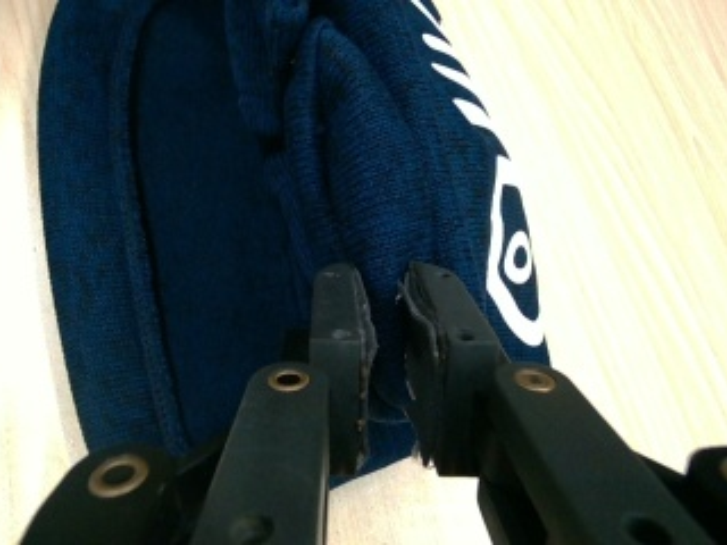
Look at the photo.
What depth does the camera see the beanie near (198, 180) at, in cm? Around 18.8 centimeters.
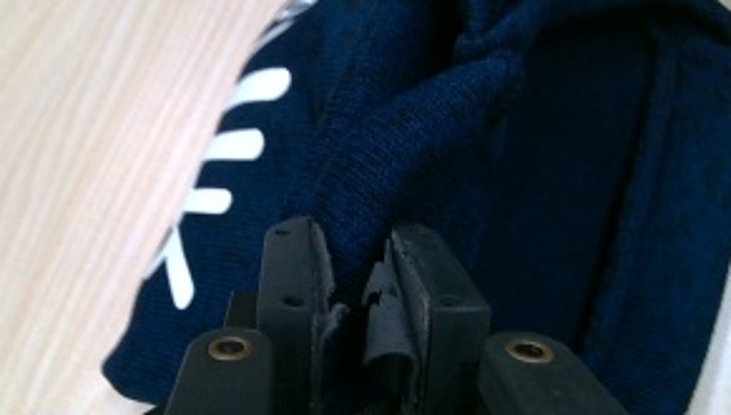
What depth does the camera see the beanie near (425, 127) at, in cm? Around 10.8 centimeters.
